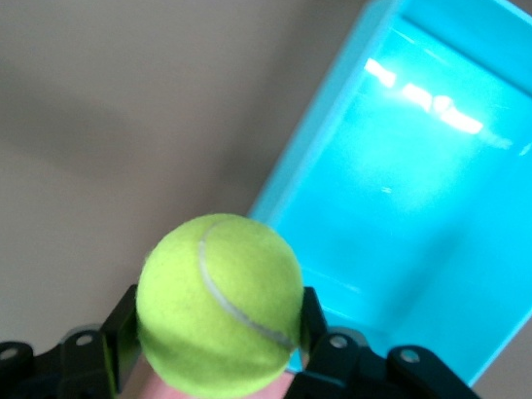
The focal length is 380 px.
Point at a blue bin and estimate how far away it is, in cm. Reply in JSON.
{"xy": [409, 192], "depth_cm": 36.2}
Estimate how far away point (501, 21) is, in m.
0.239
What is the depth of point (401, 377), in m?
0.101
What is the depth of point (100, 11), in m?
0.305
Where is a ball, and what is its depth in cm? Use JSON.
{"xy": [220, 291], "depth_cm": 11.0}
